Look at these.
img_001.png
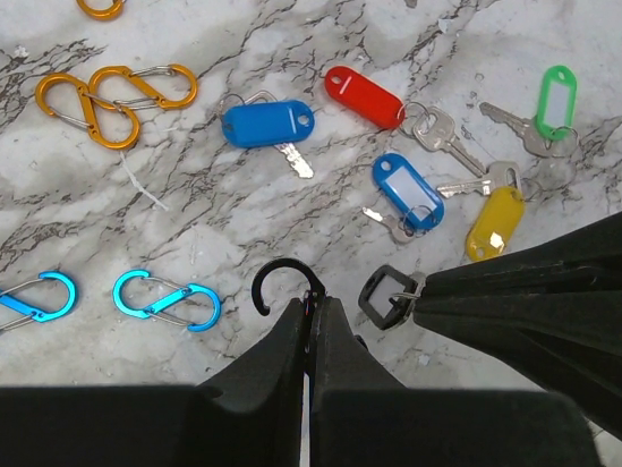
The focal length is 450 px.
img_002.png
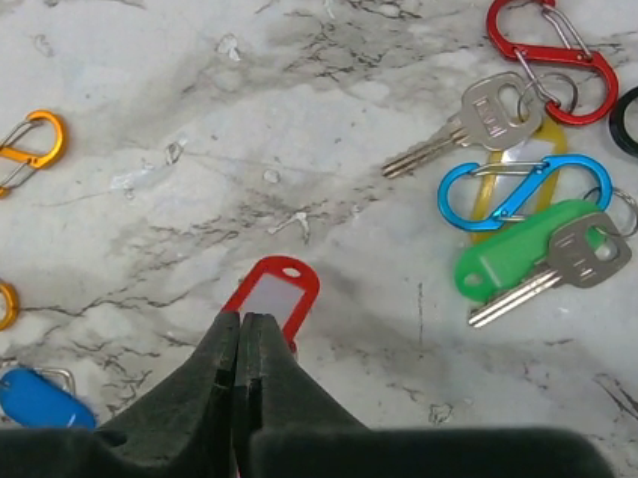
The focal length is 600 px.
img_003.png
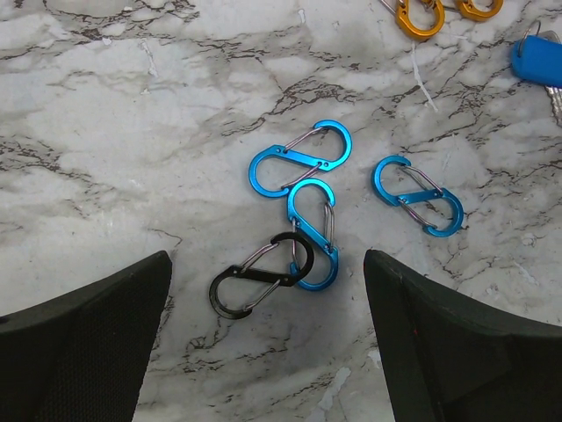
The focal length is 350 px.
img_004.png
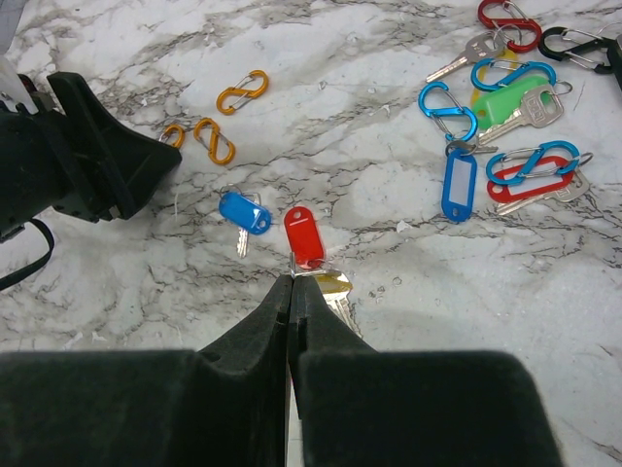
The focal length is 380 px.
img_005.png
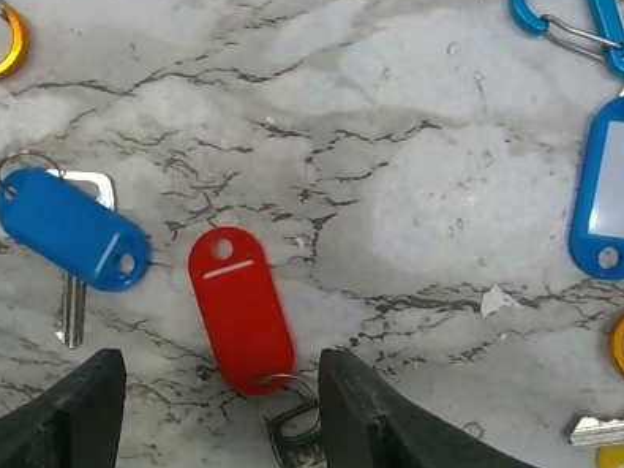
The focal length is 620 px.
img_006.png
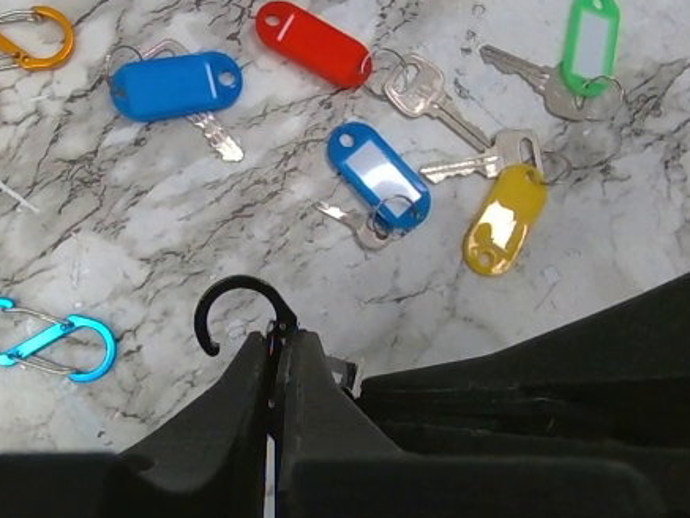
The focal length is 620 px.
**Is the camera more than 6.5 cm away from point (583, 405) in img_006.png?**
Yes

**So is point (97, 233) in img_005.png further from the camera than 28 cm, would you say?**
No

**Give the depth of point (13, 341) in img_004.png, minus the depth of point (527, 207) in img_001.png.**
11 cm

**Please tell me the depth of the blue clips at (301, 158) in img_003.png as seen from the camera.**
Approximately 16 cm

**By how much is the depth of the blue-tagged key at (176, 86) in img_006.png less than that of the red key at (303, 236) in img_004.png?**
5 cm

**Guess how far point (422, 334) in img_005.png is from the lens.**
Approximately 18 cm

